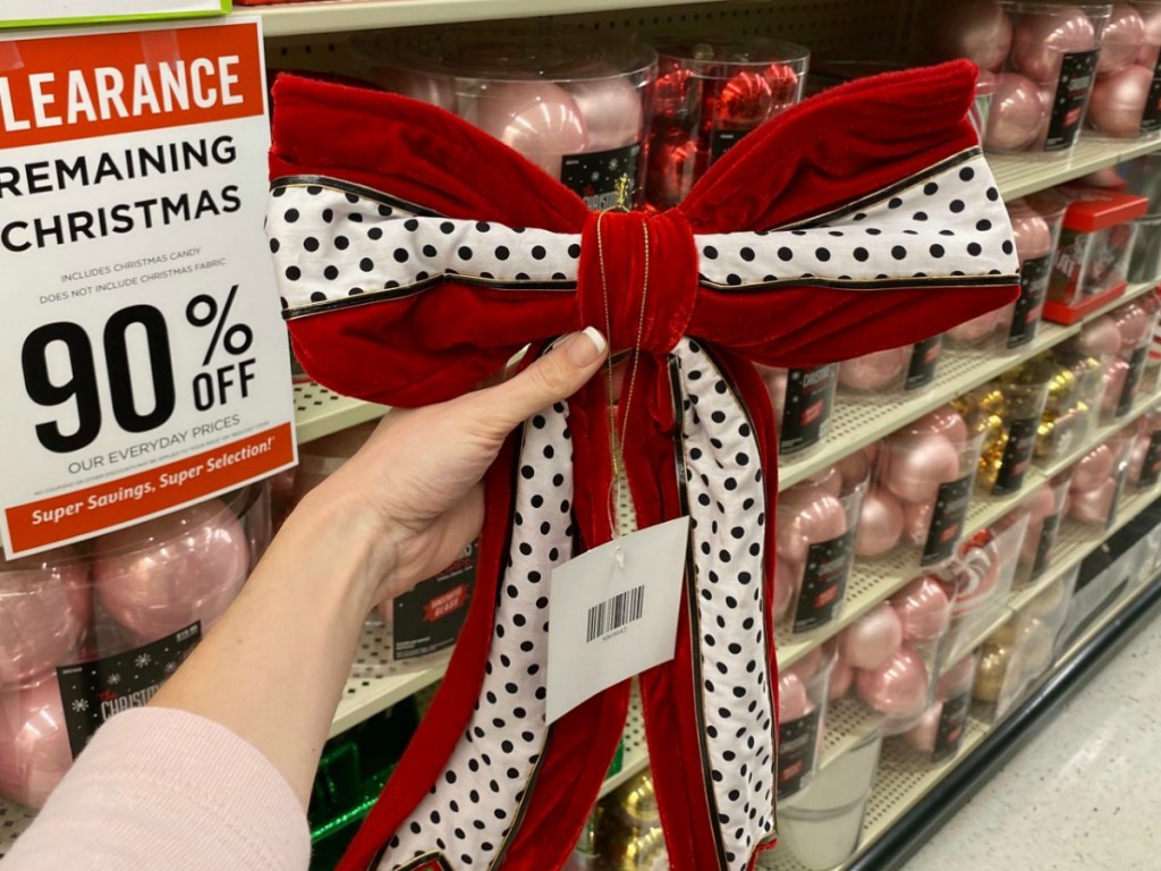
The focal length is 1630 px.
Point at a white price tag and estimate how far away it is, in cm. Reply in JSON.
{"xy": [615, 612], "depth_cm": 81.6}
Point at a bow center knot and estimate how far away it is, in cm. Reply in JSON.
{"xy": [637, 278], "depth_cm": 74.4}
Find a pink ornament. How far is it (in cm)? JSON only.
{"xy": [172, 569], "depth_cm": 90.3}
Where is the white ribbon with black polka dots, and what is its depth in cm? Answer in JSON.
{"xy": [813, 253], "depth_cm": 76.2}
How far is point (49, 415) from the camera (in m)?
0.83
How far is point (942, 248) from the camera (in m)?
0.77
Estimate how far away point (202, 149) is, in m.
0.83
